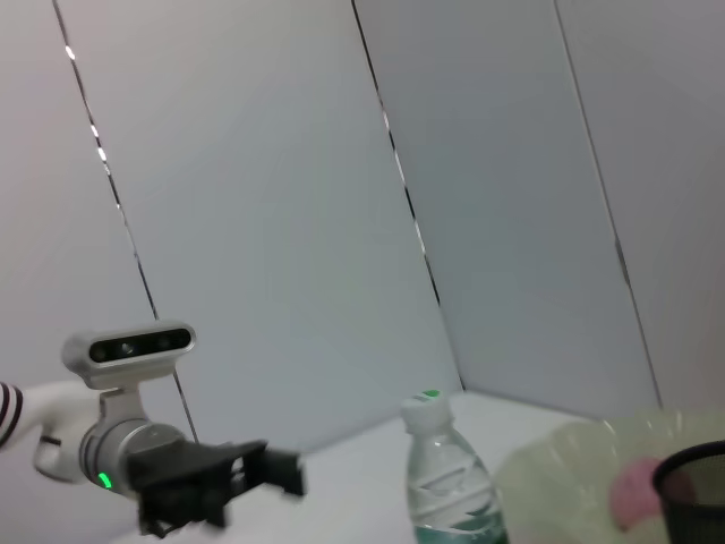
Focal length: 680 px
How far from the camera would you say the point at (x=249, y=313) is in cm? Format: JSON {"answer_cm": 95.4}
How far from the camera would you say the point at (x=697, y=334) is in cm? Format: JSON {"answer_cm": 62.5}
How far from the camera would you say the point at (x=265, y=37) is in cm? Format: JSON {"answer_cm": 96.5}
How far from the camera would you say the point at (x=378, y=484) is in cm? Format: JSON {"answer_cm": 80.6}
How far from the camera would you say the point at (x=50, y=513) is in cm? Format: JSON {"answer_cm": 85.1}
